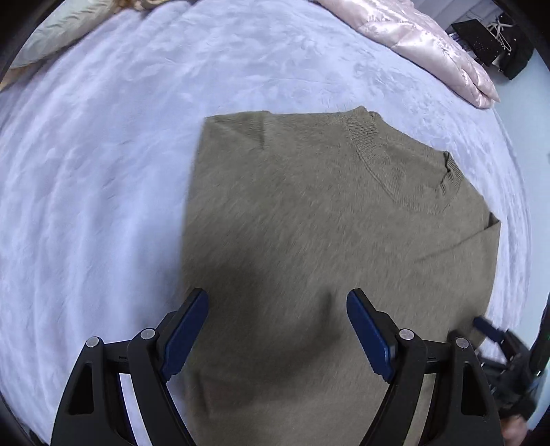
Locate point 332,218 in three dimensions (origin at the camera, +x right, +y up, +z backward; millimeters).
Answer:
(40, 11, -145)

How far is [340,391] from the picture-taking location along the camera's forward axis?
0.13m

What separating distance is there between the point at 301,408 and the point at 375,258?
0.13 metres

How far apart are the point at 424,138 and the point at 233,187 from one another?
0.23 m

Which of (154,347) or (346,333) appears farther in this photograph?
(346,333)

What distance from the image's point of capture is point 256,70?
15.9 cm

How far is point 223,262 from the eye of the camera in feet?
0.41

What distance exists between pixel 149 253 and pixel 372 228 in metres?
0.16

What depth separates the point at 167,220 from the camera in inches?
4.93

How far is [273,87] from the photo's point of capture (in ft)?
0.52

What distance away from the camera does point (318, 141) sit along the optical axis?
5.94 inches

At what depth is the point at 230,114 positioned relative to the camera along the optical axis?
14.5 cm

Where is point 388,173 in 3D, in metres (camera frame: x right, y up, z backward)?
(0.099, 0.054, -0.162)

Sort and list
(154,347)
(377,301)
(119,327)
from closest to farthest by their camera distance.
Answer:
1. (154,347)
2. (119,327)
3. (377,301)

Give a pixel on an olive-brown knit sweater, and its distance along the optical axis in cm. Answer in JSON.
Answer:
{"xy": [327, 223], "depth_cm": 14.4}

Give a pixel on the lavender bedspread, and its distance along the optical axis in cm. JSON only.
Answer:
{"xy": [102, 154], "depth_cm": 11.5}

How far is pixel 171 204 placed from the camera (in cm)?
12.8

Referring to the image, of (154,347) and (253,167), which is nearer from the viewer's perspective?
(154,347)

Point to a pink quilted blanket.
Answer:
(429, 45)

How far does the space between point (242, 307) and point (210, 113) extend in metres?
0.14
